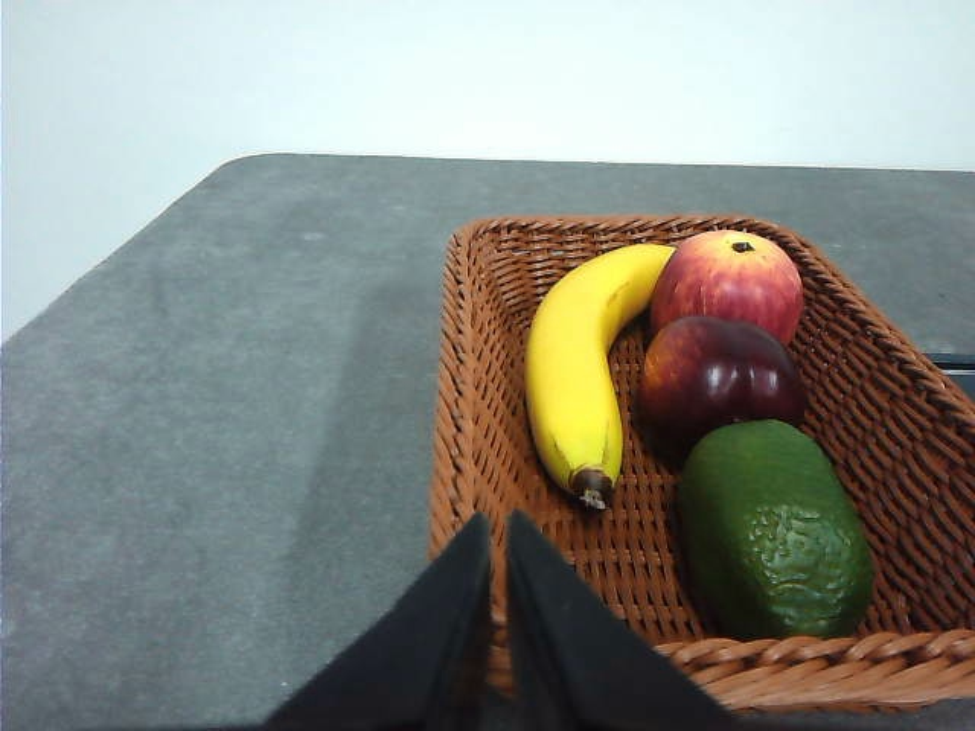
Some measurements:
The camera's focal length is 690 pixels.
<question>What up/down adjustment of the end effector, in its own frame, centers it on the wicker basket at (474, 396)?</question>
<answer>down by 0.029 m</answer>
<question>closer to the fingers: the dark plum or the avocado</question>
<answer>the avocado</answer>
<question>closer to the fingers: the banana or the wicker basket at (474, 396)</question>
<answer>the wicker basket</answer>
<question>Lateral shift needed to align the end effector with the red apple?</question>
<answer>right by 0.105 m</answer>
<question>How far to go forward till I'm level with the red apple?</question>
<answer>roughly 0.203 m</answer>
